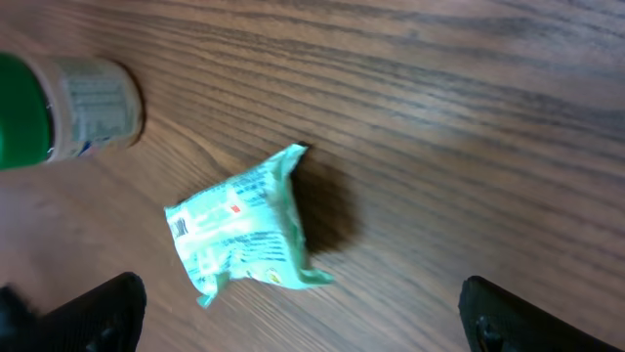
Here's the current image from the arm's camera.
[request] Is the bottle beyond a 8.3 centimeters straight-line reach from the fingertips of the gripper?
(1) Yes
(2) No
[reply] 1
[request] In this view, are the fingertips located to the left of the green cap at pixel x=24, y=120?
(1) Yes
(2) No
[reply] 2
